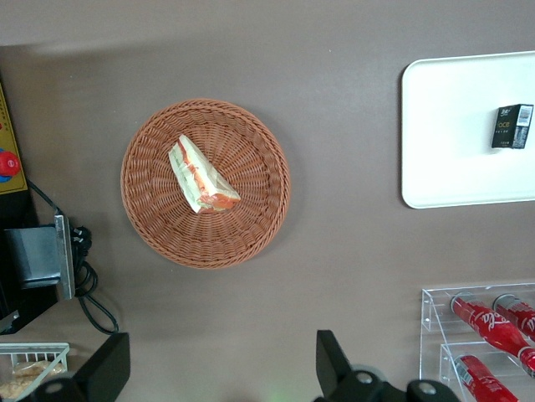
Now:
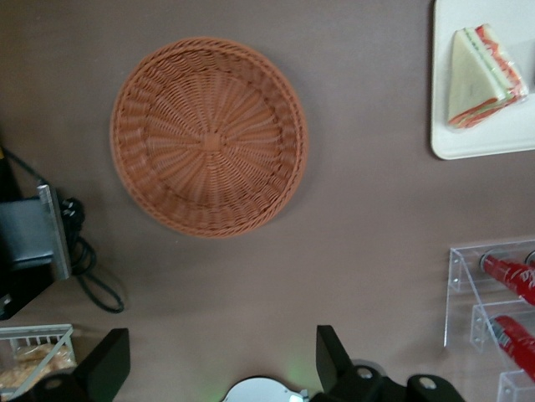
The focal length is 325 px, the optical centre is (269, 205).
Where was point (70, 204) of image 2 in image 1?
[80, 232]
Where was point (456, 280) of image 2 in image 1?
[427, 319]
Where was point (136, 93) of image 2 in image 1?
[146, 140]
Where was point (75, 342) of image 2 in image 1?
[70, 361]
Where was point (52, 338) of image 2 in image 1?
[49, 356]
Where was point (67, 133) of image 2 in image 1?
[84, 170]
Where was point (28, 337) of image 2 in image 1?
[27, 354]
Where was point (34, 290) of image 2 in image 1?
[40, 308]
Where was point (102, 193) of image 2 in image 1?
[109, 224]
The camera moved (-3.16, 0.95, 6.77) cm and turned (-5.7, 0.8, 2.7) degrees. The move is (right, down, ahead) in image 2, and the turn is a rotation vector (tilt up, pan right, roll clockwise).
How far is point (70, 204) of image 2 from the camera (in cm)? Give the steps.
Match in image 1: (80, 232)
Lens distortion: small
With the camera's turn undone = (80, 232) rotated by (5.7, -0.8, -2.7) degrees = (76, 209)
Parallax in x = 76 - 70 = 6 px, too small to triangulate
Depth by eye ≈ 53.6 cm
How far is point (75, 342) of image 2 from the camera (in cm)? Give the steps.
Match in image 1: (70, 361)
Lens distortion: small
With the camera's turn undone = (70, 361) rotated by (5.7, -0.8, -2.7) degrees = (79, 333)
Parallax in y = 333 - 342 = -9 px, too small to triangulate
Depth by eye ≈ 64.4 cm
